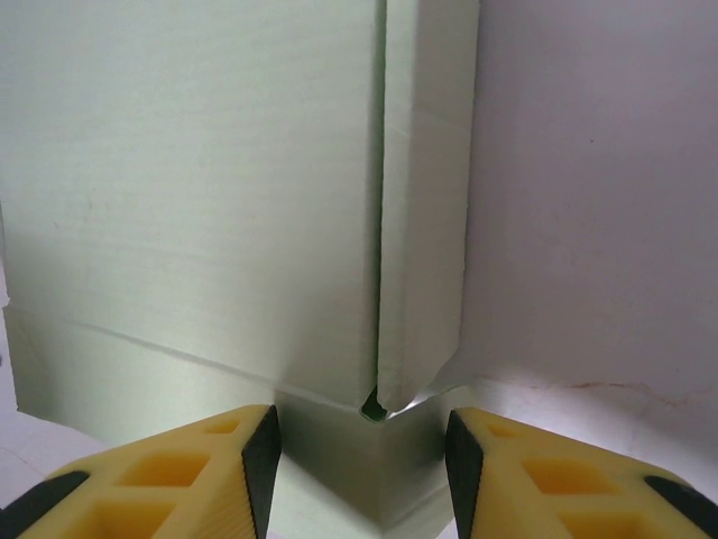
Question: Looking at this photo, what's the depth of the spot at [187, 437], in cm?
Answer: About 7.5 centimetres

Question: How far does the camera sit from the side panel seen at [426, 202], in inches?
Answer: About 3.3 inches

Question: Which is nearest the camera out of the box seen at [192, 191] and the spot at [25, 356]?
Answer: The box seen at [192, 191]

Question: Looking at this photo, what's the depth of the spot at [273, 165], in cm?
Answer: About 8.8 centimetres

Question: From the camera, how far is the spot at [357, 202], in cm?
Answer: About 7.9 centimetres

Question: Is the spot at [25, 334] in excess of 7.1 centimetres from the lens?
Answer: Yep

